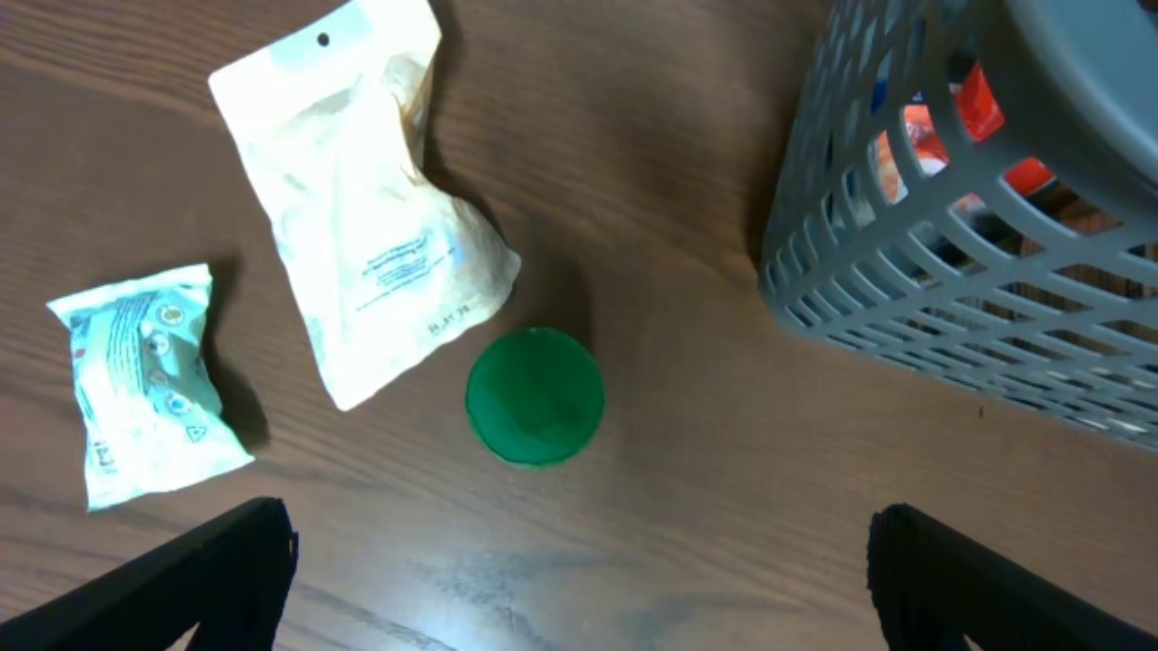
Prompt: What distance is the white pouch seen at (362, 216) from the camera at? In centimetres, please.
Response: about 33.5cm

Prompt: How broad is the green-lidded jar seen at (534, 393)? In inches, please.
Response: about 2.5in

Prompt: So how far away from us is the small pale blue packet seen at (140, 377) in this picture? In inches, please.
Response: about 11.5in

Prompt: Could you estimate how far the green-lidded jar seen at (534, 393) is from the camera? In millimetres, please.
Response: about 274mm

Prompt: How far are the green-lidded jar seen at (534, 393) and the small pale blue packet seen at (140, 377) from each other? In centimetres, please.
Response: about 20.1cm

